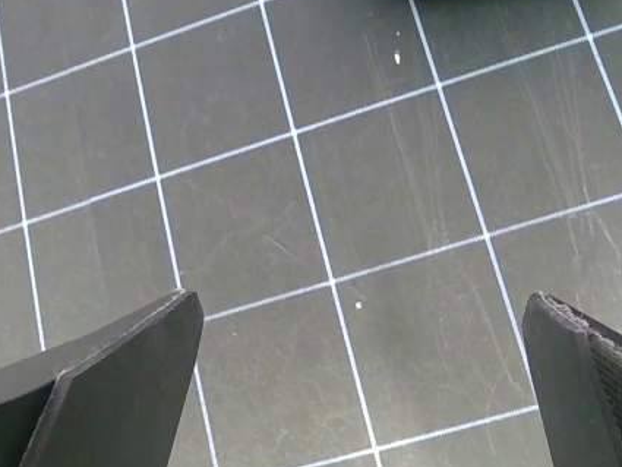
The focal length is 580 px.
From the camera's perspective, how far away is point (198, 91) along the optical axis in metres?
0.428

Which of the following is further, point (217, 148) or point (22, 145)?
point (22, 145)

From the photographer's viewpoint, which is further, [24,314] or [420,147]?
[24,314]

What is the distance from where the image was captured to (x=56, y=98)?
1.506ft

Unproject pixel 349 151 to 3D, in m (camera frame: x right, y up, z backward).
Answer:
(0.027, 0.055, -0.390)

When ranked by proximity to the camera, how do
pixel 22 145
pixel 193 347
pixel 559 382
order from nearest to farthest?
1. pixel 559 382
2. pixel 193 347
3. pixel 22 145

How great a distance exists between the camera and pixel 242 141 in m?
0.412

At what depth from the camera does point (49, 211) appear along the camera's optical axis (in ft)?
1.449

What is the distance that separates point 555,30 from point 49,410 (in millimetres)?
382

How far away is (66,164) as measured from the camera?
17.53 inches

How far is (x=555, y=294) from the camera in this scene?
13.31 inches

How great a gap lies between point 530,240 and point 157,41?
30.9cm

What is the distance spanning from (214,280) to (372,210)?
0.117m

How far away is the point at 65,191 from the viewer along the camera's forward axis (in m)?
0.441

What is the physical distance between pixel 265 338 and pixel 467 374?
5.20 inches

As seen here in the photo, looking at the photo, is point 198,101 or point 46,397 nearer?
point 46,397

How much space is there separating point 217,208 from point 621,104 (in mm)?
277

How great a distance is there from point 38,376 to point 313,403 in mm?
291

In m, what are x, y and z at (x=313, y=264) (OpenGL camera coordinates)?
(0.003, -0.020, -0.382)

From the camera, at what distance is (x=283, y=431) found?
36.7 cm

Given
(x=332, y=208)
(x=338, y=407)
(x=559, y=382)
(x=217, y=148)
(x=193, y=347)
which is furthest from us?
(x=217, y=148)

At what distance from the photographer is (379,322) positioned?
0.363m

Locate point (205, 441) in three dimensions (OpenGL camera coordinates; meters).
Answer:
(-0.068, -0.135, -0.379)
